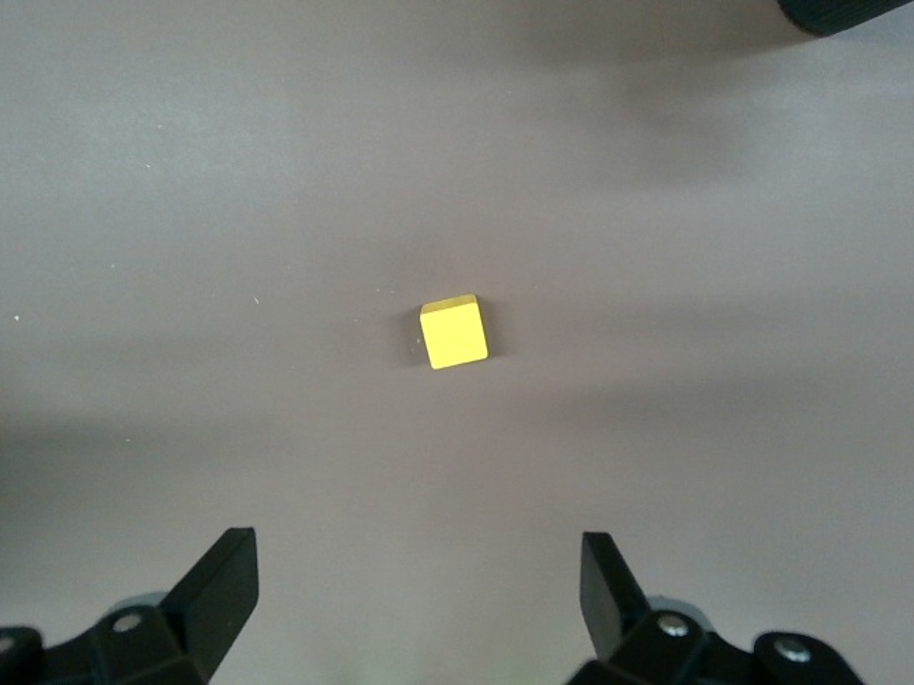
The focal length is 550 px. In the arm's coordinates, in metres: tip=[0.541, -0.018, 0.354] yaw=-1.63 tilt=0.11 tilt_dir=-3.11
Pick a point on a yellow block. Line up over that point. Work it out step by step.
Yellow block: at (452, 321)
Where the gripper would land: (440, 335)
Gap right in the image ≈ 0.010 m
Gap up in the image ≈ 0.011 m
Image right, in the arm's axes = (cos(yaw), sin(yaw)) = (cos(-1.63), sin(-1.63)) = (-0.059, -0.998)
Image up, in the arm's axes = (-sin(yaw), cos(yaw)) = (0.998, -0.059)
Move = gap right × image right + gap up × image up = 0.010 × (-0.059, -0.998) + 0.011 × (0.998, -0.059) = (0.010, -0.011) m
Goal = tip + move = (0.541, -0.018) + (0.010, -0.011) = (0.551, -0.029) m
Distance to move = √(0.010² + (-0.011)²) = 0.015 m
Already lined up (within 0.02 m)? 0.015 < 0.02, so yes
